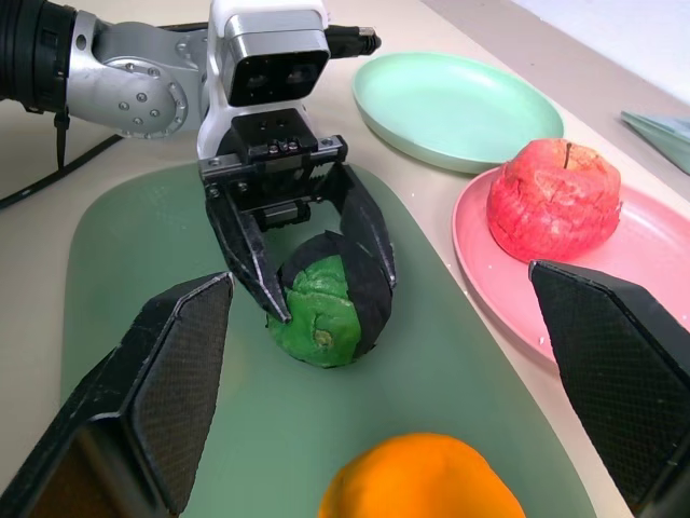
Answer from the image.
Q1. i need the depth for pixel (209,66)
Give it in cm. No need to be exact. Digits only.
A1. 19

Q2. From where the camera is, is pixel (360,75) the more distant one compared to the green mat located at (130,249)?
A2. Yes.

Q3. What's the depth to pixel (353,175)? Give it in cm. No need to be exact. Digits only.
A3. 23

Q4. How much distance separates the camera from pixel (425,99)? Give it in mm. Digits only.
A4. 434

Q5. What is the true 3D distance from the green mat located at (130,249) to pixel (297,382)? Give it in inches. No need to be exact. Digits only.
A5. 5

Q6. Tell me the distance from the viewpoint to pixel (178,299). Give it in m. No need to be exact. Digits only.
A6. 0.08

